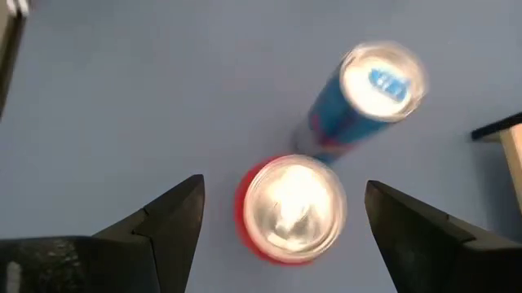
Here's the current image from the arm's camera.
Ignoring the half of the frame that the slim blue can located at (371, 89) is missing from, which half remains to look at, left or right?
A) right B) left
Answer: A)
Which horizontal direction in the camera image points from the red strawberry can located at (287, 207) toward the slim blue can located at (371, 89): right or left?
A) right B) left
Answer: A)
